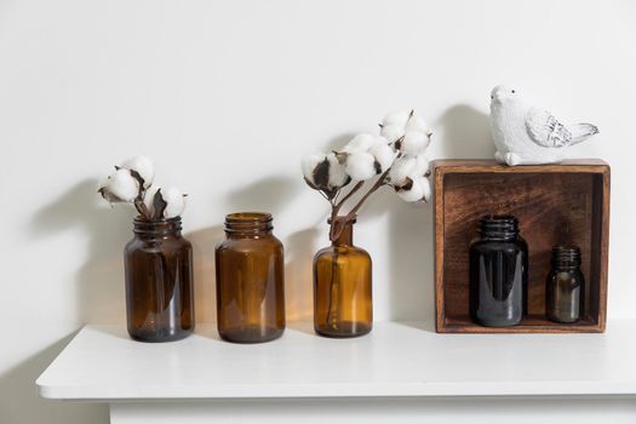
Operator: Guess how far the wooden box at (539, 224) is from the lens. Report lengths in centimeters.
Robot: The depth of the wooden box at (539, 224) is 162.0 centimeters.
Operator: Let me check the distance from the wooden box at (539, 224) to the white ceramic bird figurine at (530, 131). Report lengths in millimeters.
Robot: Going straight from the wooden box at (539, 224) to the white ceramic bird figurine at (530, 131) covers 131 millimeters.
